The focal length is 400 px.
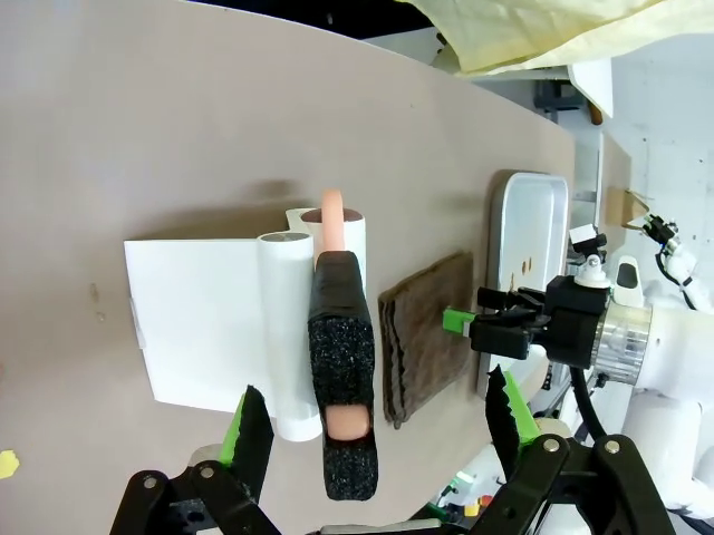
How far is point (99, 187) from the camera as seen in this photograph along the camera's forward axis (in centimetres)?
18.0

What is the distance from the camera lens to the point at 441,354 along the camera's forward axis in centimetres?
46.5

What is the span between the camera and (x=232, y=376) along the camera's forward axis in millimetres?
212

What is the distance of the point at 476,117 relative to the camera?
0.447 meters

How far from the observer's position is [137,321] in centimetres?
21.0

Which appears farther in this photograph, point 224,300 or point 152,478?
point 224,300

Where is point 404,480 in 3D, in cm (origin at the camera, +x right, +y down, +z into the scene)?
(5.4, 25.9, 49.6)

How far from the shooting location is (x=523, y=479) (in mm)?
82

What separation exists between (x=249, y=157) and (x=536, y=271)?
597mm

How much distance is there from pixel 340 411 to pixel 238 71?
21.5 centimetres

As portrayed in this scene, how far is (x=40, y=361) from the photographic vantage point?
0.554 feet

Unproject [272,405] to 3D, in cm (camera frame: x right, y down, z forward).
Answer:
(-5.1, 6.5, 21.2)

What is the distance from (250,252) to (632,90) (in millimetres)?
3527

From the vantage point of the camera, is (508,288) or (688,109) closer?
(508,288)

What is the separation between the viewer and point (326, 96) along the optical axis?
280mm

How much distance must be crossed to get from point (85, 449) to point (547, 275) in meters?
0.777

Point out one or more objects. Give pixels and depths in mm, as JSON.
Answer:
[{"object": "handle", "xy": [340, 347], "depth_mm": 123}]

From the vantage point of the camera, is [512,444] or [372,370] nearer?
[512,444]
